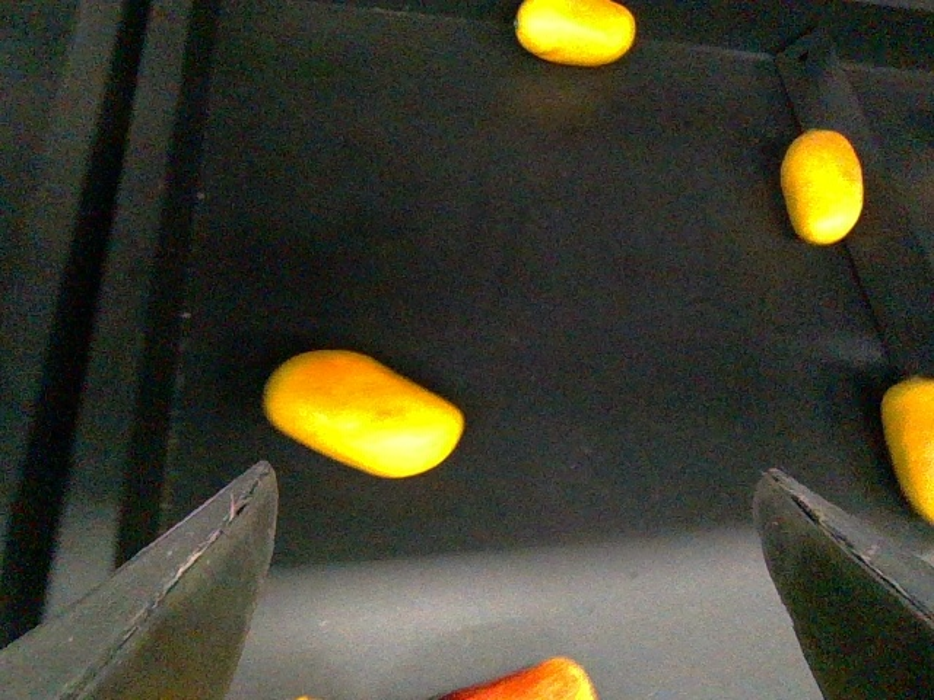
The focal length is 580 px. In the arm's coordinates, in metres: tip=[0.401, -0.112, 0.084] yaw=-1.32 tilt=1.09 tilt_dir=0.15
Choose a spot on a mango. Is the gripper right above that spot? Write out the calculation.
Mango: pixel (362, 411)
Going straight down, the gripper lands at: (388, 645)
Gap right in the picture ≈ -0.028 m
Gap up in the picture ≈ 0.115 m
Picture right, in the arm's axes = (cos(yaw), sin(yaw)) = (cos(-1.32), sin(-1.32)) = (0.248, -0.969)
Picture up, in the arm's axes = (-sin(yaw), cos(yaw)) = (0.969, 0.248)
Move = gap right * picture right + gap up * picture up = -0.028 * (0.248, -0.969) + 0.115 * (0.969, 0.248) = (0.104, 0.056) m
Target = tip + move = (0.401, -0.112) + (0.104, 0.056) = (0.505, -0.056) m
Length of the move = sqrt(0.104^2 + 0.056^2) = 0.118 m
Lined up (within 0.02 m)? 0.118 >= 0.02, so no
